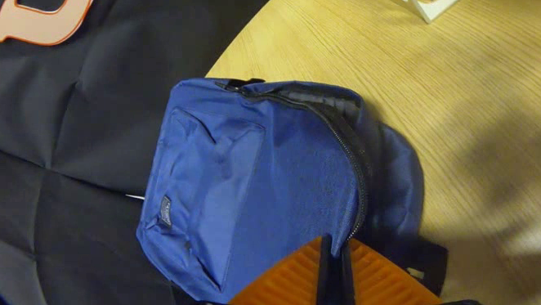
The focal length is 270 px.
how far away is the surface at (x=124, y=13) from the camera in this shot -> I'd say 45.7 centimeters.
Less than 9 centimeters from the camera: is that where the surface at (x=486, y=63) is? Yes or no? -> No
The surface at (x=398, y=14) and the surface at (x=509, y=242): which of them is farther from the lens? -> The surface at (x=398, y=14), by depth.
Estimate how far from the lens the surface at (x=243, y=241) is. -> 24.5 centimeters or so.
How far does the surface at (x=274, y=221) lie from the point of view of this shot? -> The depth is 21.6 centimeters.
Let me know the depth of the surface at (x=499, y=115). -> Maybe 14.3 centimeters.
